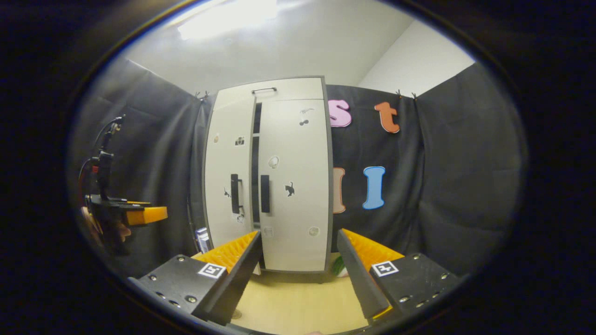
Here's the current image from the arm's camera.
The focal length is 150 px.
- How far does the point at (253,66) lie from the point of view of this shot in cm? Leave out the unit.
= 172.2
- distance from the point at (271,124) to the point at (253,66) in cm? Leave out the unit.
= 213.7
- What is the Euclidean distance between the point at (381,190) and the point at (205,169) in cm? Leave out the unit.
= 103.3
